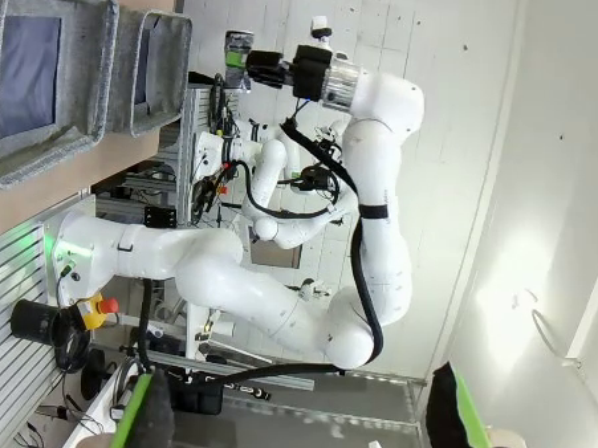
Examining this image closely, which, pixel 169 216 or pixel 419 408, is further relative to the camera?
pixel 419 408

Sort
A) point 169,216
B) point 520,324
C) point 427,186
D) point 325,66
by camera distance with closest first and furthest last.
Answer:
point 325,66
point 169,216
point 520,324
point 427,186

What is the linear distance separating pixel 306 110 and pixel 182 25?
2.834 m

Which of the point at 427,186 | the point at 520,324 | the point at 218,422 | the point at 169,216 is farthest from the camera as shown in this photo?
the point at 427,186

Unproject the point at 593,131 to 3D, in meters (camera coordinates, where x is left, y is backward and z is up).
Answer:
(-1.611, -2.267, 0.527)

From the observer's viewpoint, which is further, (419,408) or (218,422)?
(419,408)

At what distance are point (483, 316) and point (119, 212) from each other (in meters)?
2.614

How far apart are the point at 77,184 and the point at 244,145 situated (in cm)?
147.4

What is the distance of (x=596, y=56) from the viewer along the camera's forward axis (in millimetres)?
2292

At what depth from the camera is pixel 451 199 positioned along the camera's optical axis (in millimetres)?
3842

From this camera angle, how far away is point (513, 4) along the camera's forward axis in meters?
3.449

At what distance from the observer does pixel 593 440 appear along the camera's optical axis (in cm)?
167.1

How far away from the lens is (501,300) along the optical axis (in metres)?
3.099

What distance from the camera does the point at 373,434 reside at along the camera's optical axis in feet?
11.551

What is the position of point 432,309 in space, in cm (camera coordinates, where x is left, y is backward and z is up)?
(-117.7, -406.0, -73.4)

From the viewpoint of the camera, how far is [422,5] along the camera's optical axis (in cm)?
351.6

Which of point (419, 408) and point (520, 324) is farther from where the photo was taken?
point (419, 408)

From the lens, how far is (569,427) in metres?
1.895

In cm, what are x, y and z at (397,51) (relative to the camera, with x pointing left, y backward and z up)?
(-78.4, -361.4, 137.7)

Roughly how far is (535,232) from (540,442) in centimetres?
130.3

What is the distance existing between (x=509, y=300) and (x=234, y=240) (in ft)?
8.329

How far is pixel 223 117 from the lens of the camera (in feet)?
7.886

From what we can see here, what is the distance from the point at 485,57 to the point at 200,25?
7.549ft
